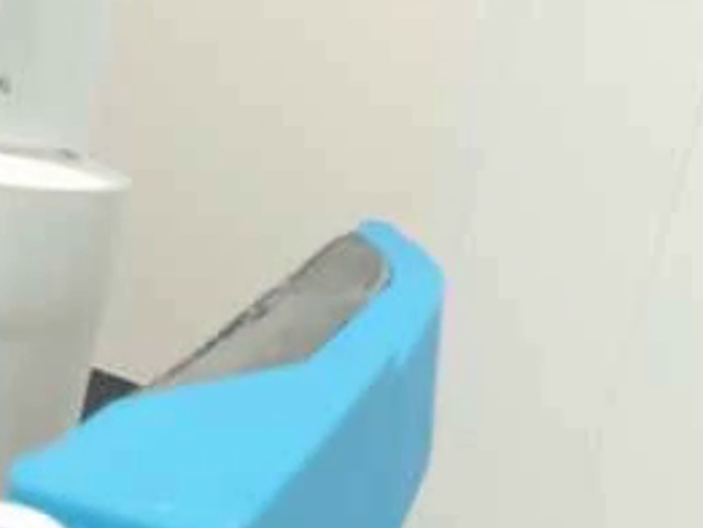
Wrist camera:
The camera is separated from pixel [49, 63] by 154 millimetres.
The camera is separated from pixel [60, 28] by 153 millimetres.
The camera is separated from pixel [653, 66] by 318 millimetres.
